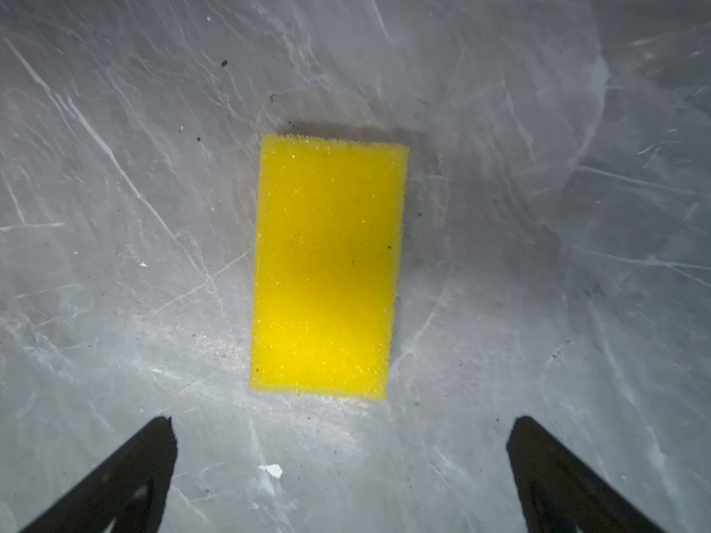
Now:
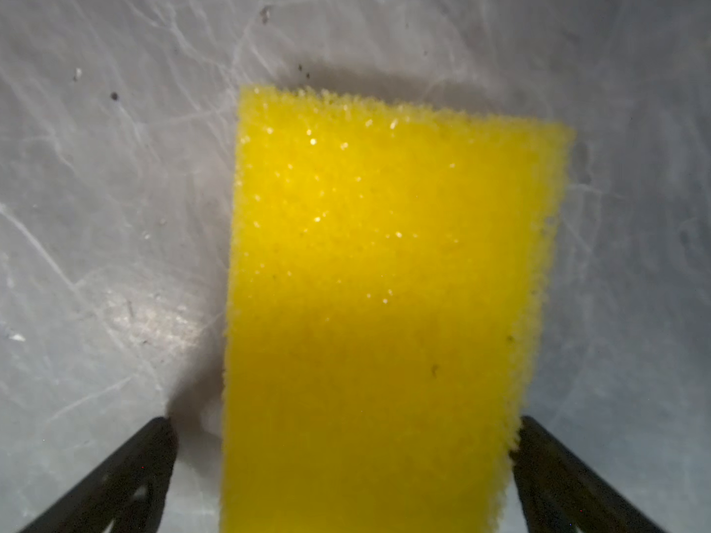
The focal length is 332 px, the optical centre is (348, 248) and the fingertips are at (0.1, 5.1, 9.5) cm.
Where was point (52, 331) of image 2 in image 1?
[161, 261]
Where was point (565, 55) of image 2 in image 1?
[421, 111]
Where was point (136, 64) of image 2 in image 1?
[209, 123]
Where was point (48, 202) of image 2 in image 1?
[163, 192]
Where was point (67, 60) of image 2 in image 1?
[176, 122]
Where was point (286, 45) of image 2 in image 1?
[283, 112]
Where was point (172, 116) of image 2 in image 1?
[226, 147]
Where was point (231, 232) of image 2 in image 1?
[255, 203]
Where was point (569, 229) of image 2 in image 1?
[432, 199]
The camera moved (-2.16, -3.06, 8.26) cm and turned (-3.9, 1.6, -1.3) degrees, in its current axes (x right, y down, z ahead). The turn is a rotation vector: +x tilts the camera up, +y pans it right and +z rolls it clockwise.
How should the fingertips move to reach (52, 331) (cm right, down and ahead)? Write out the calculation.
Same point in image 1: (161, 261)
Lens distortion: small
Without the rotation = (161, 261) rotated by (3.9, -1.6, 1.3) degrees = (149, 234)
Shift in x = 149 − 52 = 97 px
Pixels from centre = 149 − 348 = -199 px
Depth = (focal length × move right − pixels from centre × move ahead) / shift = (332 × (-2.16) − (-199) × 8.26) / 97 = (-717.12 − (-1643.74)) / 97 = 926.62 / 97 = 9.6 cm
Right of the camera ≈ -8.6 cm
Down from the camera ≈ 2.2 cm
From the fingertips = (right, down, depth) − fingertips = (-8.6, 2.2, 9.6) − (0.1, 5.1, 9.5) = (-8.7, -2.9, 0.1) cm
Would the fingertips close on that exact spot? no
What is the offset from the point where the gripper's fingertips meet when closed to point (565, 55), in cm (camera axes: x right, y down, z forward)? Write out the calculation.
Same point in image 1: (421, 111)
Lens distortion: small
Without the rotation = (421, 111) rotated by (3.9, -1.6, 1.3) degrees = (417, 86)
Shift in x = 417 − 565 = -148 px
Pixels from centre = 417 − 348 = 69 px
Depth = (focal length × move right − pixels from centre × move ahead) / shift = (332 × (-2.16) − 69 × 8.26) / (-148) = (-717.12 − 569.94) / (-148) = -1287.06 / (-148) = 8.7 cm
Right of the camera ≈ 5.8 cm
Down from the camera ≈ -4.8 cm
From the fingertips = (right, down, depth) − fingertips = (5.8, -4.8, 8.7) − (0.1, 5.1, 9.5) = (5.7, -9.9, -0.8) cm
Would the fingertips close on that exact spot? no
